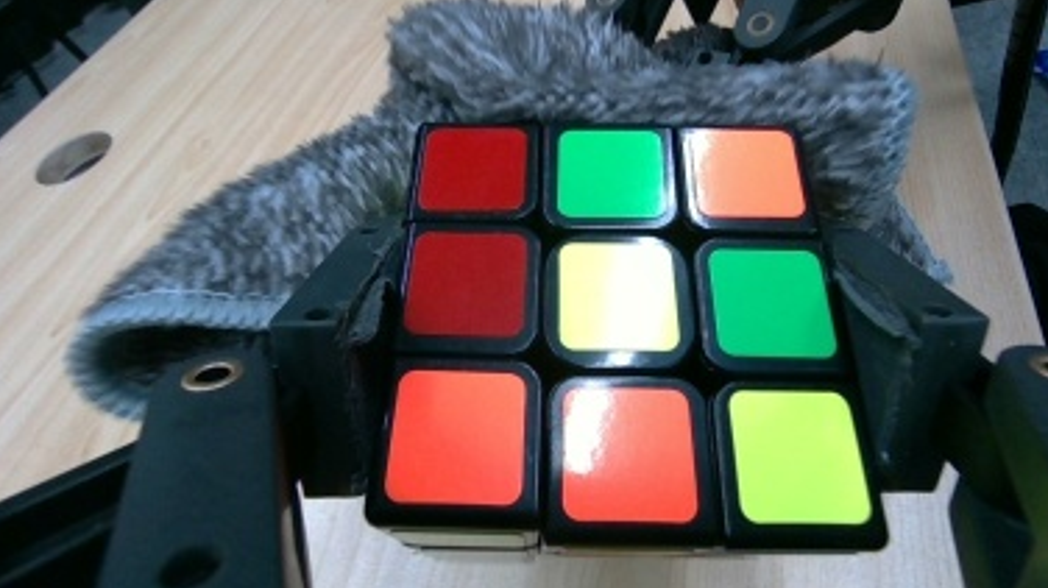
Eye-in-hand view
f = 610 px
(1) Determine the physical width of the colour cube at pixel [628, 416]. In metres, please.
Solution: I'd estimate 0.062 m.
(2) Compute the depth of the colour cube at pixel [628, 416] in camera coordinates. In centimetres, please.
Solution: Depth: 7.8 cm.
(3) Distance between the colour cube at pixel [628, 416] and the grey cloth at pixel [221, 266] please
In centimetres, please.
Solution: My estimate is 8.4 cm.
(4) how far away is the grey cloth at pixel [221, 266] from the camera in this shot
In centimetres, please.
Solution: Depth: 11.4 cm.
